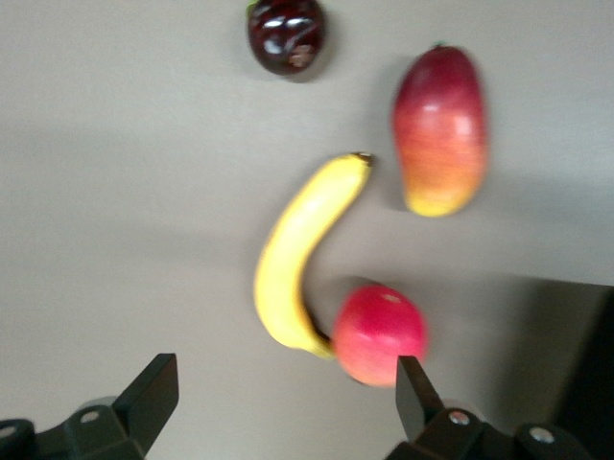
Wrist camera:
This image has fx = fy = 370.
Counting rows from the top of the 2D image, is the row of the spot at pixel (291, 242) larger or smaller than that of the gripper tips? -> Smaller.
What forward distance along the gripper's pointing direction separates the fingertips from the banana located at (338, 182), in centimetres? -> 13.6 centimetres.
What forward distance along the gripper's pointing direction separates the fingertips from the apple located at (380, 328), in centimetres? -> 11.6 centimetres.
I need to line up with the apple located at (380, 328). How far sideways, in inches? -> Right 2.5 inches.
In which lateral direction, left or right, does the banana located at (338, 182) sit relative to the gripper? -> Right.
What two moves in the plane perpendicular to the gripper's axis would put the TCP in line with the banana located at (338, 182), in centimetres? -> Right 3.2 centimetres / up 9.1 centimetres.
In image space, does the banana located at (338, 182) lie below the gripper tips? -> No.
